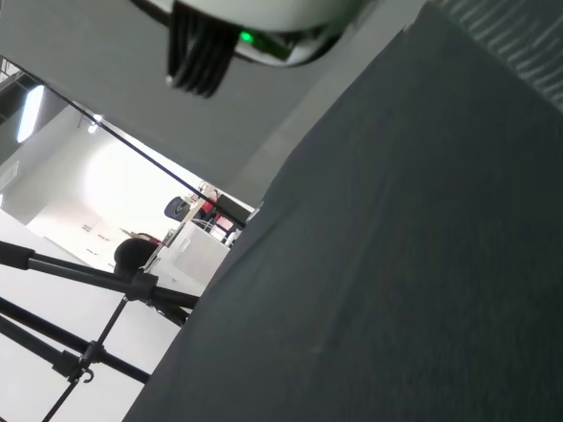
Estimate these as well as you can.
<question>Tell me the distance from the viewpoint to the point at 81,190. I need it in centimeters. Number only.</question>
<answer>596.9</answer>
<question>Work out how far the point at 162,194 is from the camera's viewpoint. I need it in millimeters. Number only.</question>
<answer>6123</answer>
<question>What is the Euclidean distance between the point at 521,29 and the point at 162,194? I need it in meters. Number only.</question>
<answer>6.138</answer>
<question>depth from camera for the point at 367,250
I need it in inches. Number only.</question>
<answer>11.8</answer>
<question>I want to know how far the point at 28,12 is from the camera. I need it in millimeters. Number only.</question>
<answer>1814</answer>
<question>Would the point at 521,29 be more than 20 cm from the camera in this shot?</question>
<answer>No</answer>
